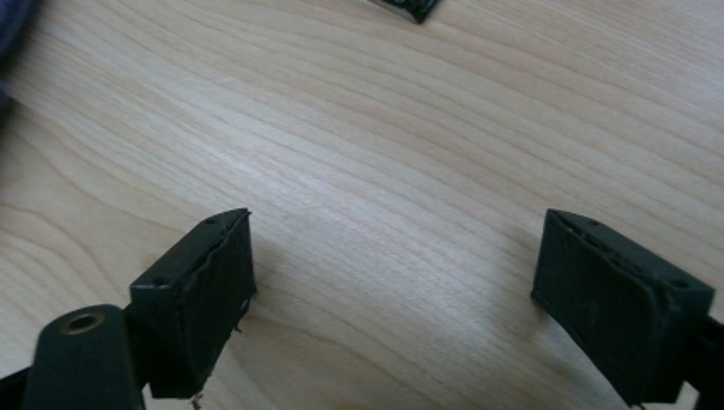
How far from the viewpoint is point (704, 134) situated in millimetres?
114

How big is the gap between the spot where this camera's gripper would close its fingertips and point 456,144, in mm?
33

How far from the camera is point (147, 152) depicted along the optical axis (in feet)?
0.385

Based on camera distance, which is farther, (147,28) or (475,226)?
(147,28)

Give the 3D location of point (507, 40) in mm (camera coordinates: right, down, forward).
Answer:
(50, -57, 127)

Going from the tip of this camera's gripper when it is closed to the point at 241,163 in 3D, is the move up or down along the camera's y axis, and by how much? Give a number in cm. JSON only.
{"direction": "up", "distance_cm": 1.9}

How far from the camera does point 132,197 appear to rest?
113 mm

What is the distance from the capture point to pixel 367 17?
0.432ft

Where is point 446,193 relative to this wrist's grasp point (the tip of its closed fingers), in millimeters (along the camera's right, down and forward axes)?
(16, -10, -2)

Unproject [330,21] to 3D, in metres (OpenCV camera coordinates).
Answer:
(-0.011, -0.065, 0.132)

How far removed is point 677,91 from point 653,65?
0.037 ft

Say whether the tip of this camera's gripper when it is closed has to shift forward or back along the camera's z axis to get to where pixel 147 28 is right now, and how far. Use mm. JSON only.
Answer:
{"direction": "forward", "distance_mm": 21}

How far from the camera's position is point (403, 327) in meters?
0.099

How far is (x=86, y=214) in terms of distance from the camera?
111mm

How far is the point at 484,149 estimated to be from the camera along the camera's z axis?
0.375 feet

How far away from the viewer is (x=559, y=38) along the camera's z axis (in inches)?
4.99

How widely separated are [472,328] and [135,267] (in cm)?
9.6

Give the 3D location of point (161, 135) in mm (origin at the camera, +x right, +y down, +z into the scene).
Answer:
(-65, -22, 119)

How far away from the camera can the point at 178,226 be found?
10.9 centimetres

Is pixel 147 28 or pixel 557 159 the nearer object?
pixel 557 159

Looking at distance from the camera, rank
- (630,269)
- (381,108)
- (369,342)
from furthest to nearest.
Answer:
(381,108), (369,342), (630,269)

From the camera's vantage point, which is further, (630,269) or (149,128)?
(149,128)

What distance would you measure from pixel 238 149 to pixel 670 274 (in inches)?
4.31

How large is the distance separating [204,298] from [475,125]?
0.092 meters

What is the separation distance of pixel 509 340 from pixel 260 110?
0.331ft

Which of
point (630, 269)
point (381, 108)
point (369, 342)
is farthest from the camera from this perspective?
point (381, 108)
